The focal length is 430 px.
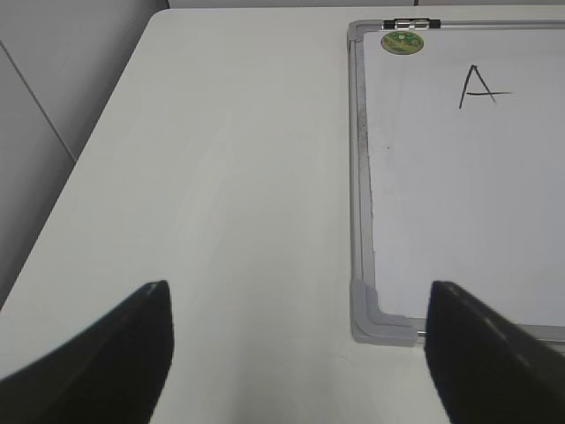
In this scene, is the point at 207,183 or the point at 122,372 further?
the point at 207,183

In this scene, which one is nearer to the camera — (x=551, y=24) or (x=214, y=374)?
(x=214, y=374)

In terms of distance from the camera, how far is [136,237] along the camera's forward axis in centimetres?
37.2

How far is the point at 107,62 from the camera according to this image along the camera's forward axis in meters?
0.566

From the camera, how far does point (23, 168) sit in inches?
16.48

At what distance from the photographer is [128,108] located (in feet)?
1.586

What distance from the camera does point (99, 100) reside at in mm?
548

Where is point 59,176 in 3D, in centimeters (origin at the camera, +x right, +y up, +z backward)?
(-24.5, 2.6, -47.4)

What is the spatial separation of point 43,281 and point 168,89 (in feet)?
0.843

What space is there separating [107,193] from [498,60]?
0.480 m

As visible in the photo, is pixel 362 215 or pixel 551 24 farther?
pixel 551 24

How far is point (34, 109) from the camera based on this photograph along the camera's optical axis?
435mm

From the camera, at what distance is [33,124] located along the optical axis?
0.434 meters

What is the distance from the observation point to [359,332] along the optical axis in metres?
0.317

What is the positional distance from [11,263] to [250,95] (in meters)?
0.294

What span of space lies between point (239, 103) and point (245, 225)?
0.563 feet

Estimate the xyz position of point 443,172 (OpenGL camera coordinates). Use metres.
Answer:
(0.153, 0.026, -0.419)

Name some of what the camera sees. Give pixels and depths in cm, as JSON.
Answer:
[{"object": "white table", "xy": [229, 176], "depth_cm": 41.8}]
